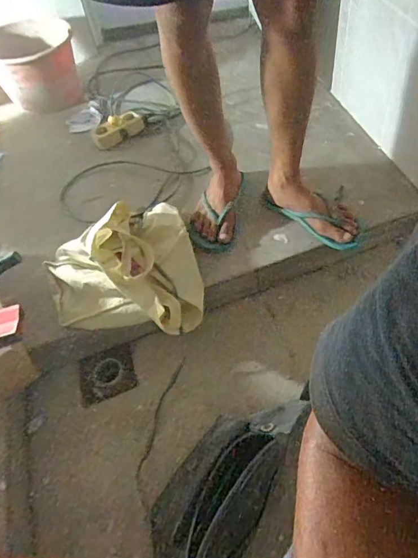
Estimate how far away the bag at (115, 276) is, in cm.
88.5
